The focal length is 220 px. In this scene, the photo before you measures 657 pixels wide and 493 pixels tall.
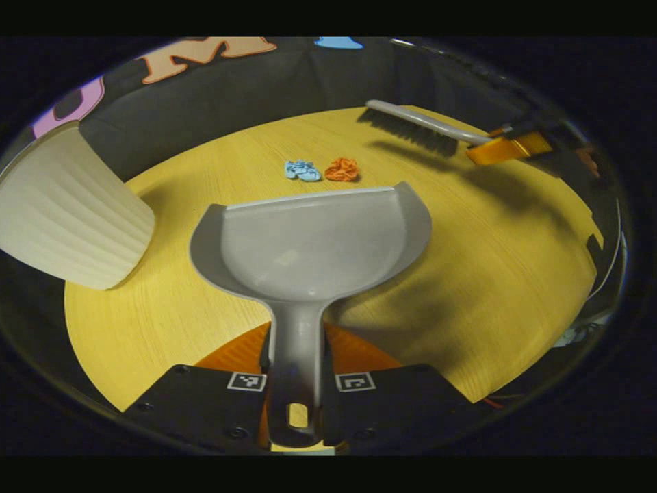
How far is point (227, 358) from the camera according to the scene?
83mm

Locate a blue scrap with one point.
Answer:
(302, 170)

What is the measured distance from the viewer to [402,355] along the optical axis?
0.14 metres

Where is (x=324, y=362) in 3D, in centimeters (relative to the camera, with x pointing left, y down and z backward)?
(0.0, 6.3, -9.1)

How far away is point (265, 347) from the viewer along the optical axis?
0.10 meters

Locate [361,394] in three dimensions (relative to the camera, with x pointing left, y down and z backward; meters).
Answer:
(-0.014, 0.059, -0.059)

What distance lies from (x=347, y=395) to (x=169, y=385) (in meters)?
0.07

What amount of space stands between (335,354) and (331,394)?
3.5 cm

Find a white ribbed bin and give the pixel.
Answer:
(62, 219)

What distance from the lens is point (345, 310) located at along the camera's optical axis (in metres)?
0.16

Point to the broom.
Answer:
(411, 127)

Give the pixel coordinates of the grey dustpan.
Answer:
(308, 239)

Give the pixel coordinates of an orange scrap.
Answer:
(341,169)

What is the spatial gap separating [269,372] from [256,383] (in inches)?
1.01

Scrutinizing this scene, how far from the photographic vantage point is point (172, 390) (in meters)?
0.04

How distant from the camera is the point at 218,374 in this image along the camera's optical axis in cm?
6.3

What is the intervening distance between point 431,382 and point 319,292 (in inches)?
4.48

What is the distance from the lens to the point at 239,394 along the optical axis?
5.4 centimetres

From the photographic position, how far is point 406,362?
0.13 meters
